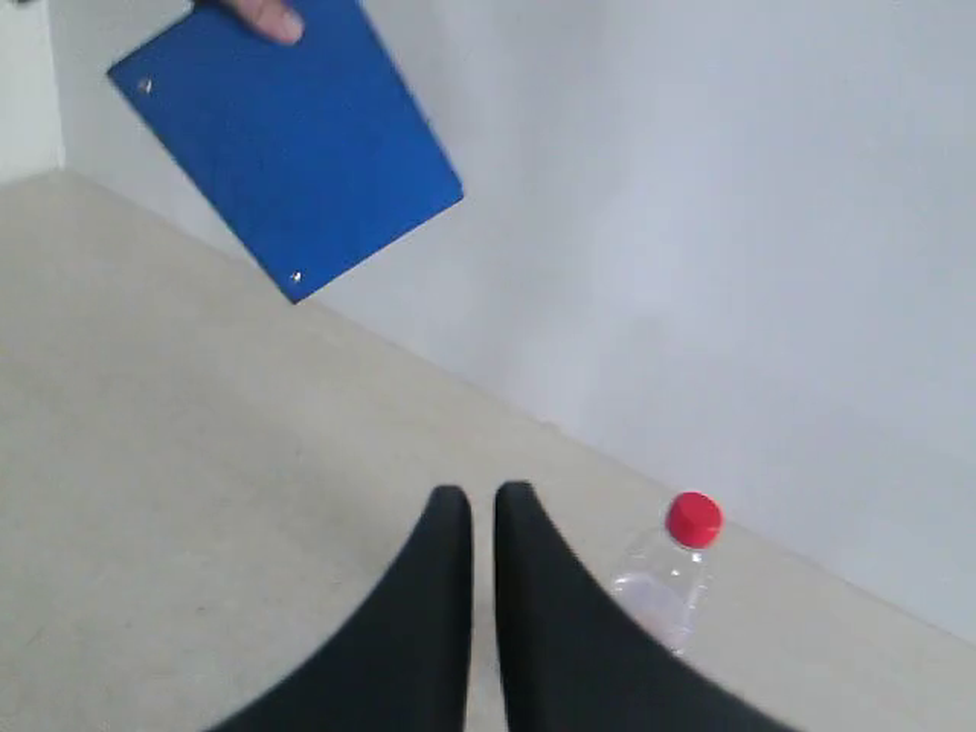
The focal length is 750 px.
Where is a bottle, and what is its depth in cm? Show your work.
Location: (671, 587)
Edges: (628, 548), (704, 579)
Apparent span = √((704 - 628)² + (579 - 548)²) = 82 px
True span ≈ 5.1 cm
Depth = focal length × true span / apparent span = 750 × 5.1 / 82 = 46.6 cm
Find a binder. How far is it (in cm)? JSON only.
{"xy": [290, 144], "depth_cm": 48.6}
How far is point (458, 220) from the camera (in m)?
0.775
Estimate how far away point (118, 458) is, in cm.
70.0
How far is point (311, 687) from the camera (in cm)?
6.5
